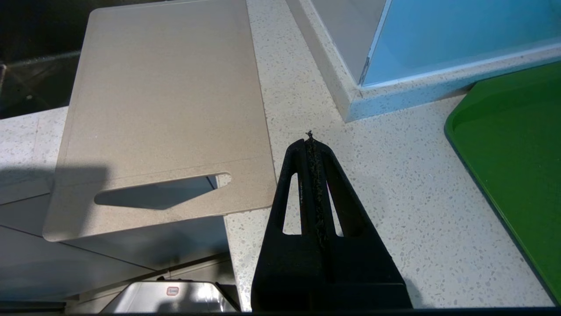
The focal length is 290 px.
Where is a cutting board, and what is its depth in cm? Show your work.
Position in the image: (166, 101)
Edges: (65, 127), (261, 96)
Span in the image = √((261 - 65)² + (127 - 96)²) = 198 px
True span ≈ 24.4 cm
Distance = focal length × true span / span in the image = 290 × 24.4 / 198 = 35.7 cm
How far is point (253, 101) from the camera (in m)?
0.363
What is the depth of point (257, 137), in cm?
33.7
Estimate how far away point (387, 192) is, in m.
0.308
